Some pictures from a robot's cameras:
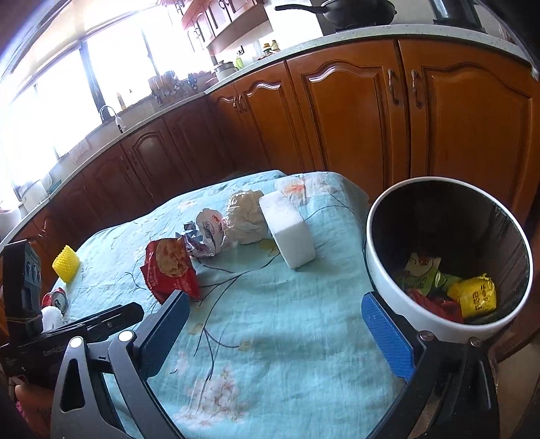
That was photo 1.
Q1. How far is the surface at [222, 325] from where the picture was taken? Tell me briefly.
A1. Maybe 0.166 metres.

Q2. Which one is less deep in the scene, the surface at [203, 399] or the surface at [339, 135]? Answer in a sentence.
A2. The surface at [203, 399] is closest.

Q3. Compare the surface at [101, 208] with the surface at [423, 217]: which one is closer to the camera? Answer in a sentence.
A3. The closer one is the surface at [423, 217].

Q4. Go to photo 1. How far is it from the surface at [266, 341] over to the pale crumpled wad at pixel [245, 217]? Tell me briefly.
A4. Roughly 0.125 metres in a straight line.

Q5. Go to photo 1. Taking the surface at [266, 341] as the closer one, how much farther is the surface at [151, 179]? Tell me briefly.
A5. About 1.086 metres.

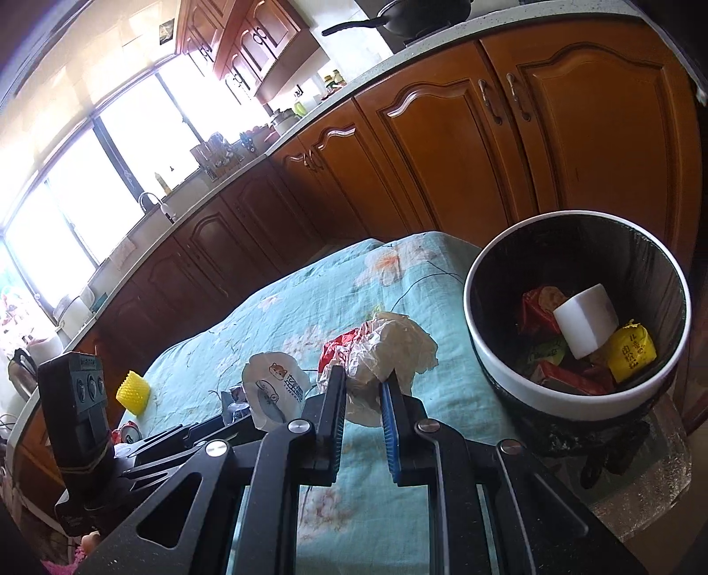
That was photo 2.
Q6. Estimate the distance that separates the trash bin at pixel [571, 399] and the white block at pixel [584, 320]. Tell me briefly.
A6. Around 0.094 metres.

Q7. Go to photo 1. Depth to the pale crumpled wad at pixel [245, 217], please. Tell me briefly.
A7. Looks like 0.216 metres.

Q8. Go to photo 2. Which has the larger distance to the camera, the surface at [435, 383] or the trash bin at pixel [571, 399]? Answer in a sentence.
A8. The surface at [435, 383] sits farther back.

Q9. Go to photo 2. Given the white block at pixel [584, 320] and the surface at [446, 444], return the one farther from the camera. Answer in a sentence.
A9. My answer is the white block at pixel [584, 320].

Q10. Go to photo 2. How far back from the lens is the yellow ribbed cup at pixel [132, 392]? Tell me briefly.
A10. 0.409 metres, roughly.

